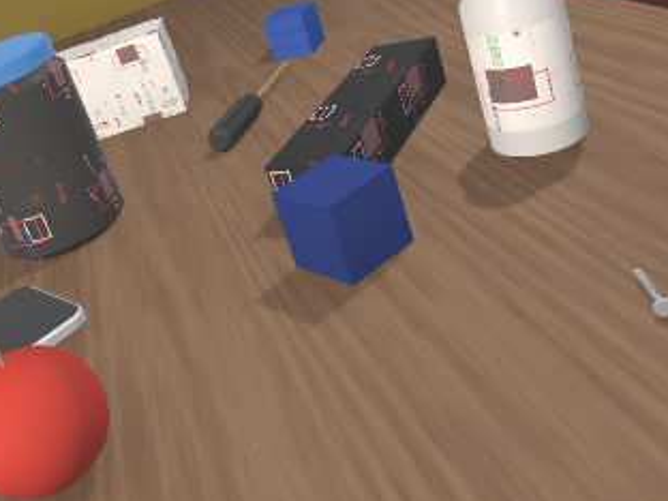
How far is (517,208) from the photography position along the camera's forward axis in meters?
0.440

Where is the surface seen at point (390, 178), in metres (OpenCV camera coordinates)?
(0.027, -0.034, 0.422)

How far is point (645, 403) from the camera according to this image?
308 mm

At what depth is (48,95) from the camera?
1.677 feet

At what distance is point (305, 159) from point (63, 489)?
218mm

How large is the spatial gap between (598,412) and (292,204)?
0.171 meters

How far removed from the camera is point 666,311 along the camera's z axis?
0.341 meters

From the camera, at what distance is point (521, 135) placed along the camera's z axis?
47.9 cm

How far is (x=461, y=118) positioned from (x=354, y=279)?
17.9 centimetres

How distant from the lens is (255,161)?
1.940 ft

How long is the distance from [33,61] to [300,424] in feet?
0.960

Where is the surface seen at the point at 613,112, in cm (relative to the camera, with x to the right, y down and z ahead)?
(15.2, -7.6, 50.1)

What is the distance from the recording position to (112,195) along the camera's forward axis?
562 mm

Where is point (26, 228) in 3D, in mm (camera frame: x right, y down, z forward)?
(-191, -13, 532)

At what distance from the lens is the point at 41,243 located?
0.537 metres

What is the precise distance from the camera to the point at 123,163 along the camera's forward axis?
0.668 meters
